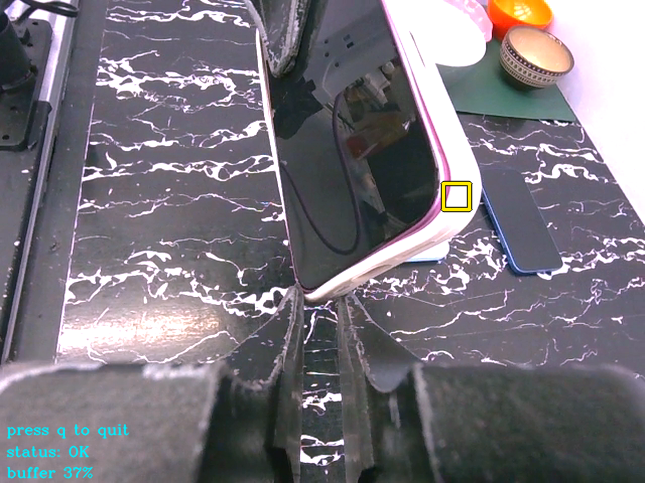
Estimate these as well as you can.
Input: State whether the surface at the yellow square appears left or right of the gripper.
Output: right
